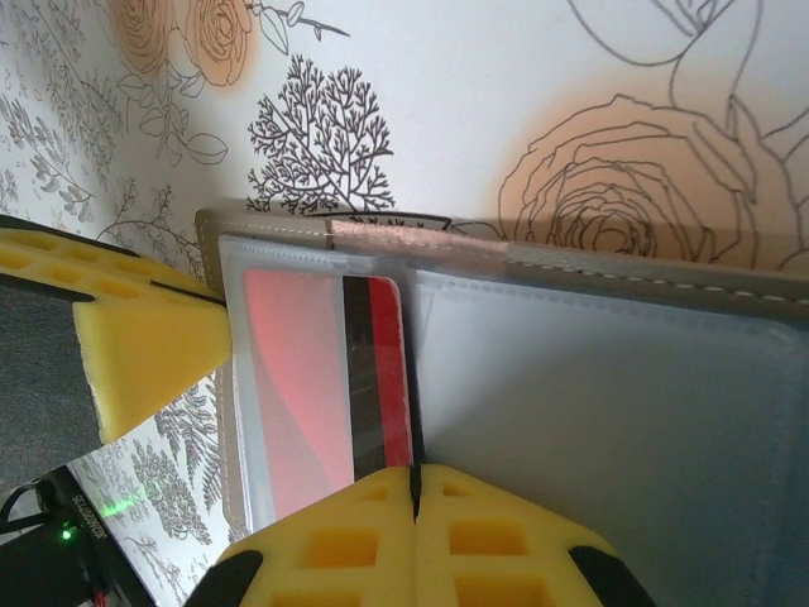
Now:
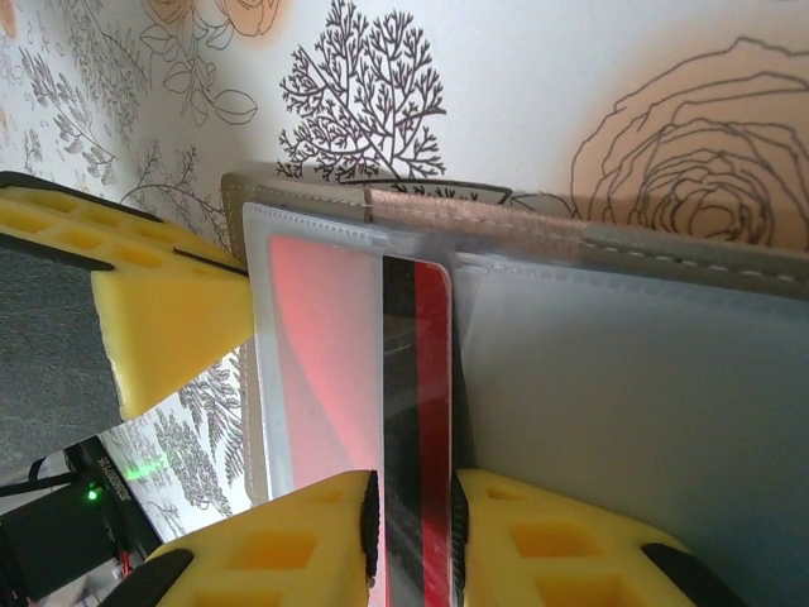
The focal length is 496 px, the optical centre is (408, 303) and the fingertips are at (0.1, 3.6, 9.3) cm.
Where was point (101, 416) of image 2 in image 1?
[81, 440]
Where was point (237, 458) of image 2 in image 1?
[214, 483]
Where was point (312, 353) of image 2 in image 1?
[286, 374]
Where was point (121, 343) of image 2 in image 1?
[102, 369]
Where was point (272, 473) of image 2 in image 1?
[250, 494]
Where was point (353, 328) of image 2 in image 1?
[320, 346]
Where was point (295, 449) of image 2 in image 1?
[273, 469]
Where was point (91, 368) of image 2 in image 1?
[72, 394]
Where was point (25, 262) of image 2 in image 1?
[11, 295]
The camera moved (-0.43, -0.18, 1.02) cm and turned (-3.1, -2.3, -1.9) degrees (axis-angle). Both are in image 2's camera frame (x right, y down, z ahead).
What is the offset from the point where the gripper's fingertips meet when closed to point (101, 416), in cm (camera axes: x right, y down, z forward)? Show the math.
Same point in image 1: (81, 440)
Lens distortion: small
With the camera's turn undone = (81, 440) rotated by (3.1, 2.3, 1.9) degrees = (109, 398)
Disparity in y = 398 - 416 = -18 px
Pixels from centre = 398 - 303 = 95 px
Depth = (focal length * move down - pixels from centre * move ahead) / disparity = (496 * (-0.18) - 95 * 1.02) / (-18) = (-89.28 - 96.9) / (-18) = -186.18 / (-18) = 10.3 cm
Right of the camera = (x - centre x) * depth / focal length = (101 - 408) * 10.3 / 496 = -6.4 cm
Down from the camera = (y - centre y) * depth / focal length = (416 - 303) * 10.3 / 496 = 2.3 cm
From the fingertips = (right, down, depth) - fingertips = (-6.4, 2.3, 10.3) - (0.1, 3.6, 9.3) = (-6.5, -1.3, 1.0) cm
If I closed now, would that point be between the fingertips? no
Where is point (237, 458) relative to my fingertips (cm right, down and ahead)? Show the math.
Same point in image 1: (214, 483)
Lens distortion: small
With the camera's turn undone = (214, 483) rotated by (3.1, 2.3, 1.9) degrees = (235, 445)
Disparity in y = 445 - 458 = -13 px
Pixels from centre = 445 - 303 = 142 px
Depth = (focal length * move down - pixels from centre * move ahead) / disparity = (496 * (-0.18) - 142 * 1.02) / (-13) = (-89.28 - 144.84) / (-13) = -234.12 / (-13) = 18.0 cm
Right of the camera = (x - centre x) * depth / focal length = (237 - 408) * 18.0 / 496 = -6.2 cm
Down from the camera = (y - centre y) * depth / focal length = (458 - 303) * 18.0 / 496 = 5.6 cm
From the fingertips = (right, down, depth) - fingertips = (-6.2, 5.6, 18.0) - (0.1, 3.6, 9.3) = (-6.3, 2.0, 8.7) cm
If I closed now, would that point be between the fingertips? no
